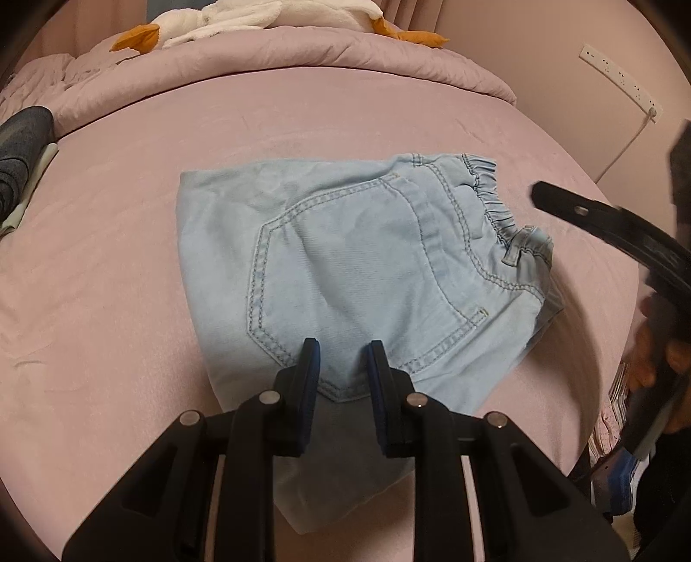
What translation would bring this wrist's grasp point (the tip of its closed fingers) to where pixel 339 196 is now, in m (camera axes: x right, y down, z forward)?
(-0.003, -0.080, 0.004)

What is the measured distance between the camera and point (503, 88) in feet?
1.65

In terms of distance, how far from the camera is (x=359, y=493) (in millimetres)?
82

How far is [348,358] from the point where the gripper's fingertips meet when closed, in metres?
0.02

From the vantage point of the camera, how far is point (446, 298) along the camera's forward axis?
133 mm

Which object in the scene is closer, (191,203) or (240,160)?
(191,203)

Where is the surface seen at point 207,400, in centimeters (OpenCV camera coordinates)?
(-6.2, 5.3, 9.9)

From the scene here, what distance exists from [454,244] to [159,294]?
6.62 inches

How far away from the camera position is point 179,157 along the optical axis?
0.18 m

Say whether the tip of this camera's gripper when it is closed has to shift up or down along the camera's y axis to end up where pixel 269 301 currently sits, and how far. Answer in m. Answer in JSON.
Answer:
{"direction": "up", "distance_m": 0.027}

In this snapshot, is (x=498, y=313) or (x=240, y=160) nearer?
(x=498, y=313)

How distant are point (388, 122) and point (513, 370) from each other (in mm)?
271

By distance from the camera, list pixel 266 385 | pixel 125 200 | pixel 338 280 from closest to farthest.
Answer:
pixel 266 385 < pixel 338 280 < pixel 125 200

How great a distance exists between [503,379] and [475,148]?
0.28 m

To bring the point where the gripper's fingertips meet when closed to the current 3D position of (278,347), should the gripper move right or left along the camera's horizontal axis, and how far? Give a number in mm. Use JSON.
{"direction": "left", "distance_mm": 28}

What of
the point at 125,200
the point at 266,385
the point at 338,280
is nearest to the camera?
the point at 266,385

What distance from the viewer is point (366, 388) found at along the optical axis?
10.5cm

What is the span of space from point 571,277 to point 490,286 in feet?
0.46

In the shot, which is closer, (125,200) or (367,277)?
(367,277)

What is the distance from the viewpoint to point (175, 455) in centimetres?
4.7

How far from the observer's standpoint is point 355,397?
10.2 cm

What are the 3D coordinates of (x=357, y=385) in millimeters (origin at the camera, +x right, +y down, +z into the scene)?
(5, 43, 105)

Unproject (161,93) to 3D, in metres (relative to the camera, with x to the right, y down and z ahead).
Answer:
(-0.285, -0.293, 0.252)

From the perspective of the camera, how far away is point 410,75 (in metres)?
0.41

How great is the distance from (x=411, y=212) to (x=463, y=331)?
0.07 m

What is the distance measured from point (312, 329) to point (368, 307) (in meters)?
0.03

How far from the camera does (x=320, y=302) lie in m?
0.12
